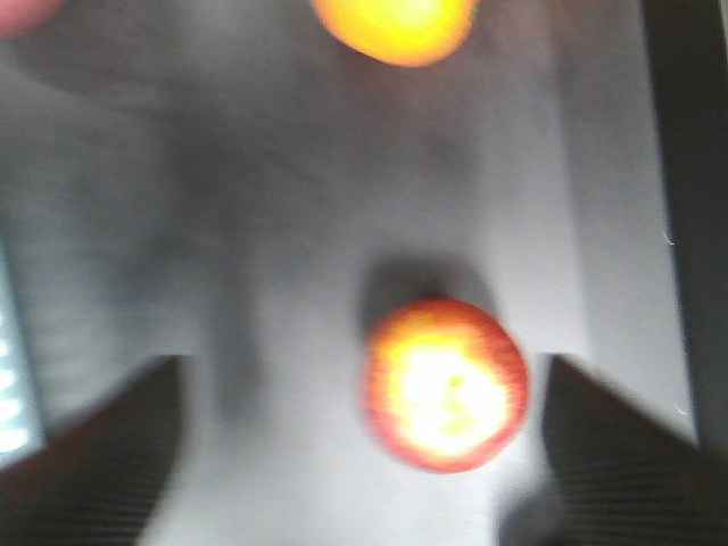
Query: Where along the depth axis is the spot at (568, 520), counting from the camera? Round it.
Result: 29 cm
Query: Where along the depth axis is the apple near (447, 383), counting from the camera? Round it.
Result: 20 cm
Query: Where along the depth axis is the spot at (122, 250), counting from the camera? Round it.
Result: 26 cm
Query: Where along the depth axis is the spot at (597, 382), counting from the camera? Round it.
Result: 10 cm
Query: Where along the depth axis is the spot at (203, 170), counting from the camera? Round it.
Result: 26 cm
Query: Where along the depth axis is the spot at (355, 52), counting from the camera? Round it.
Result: 27 cm
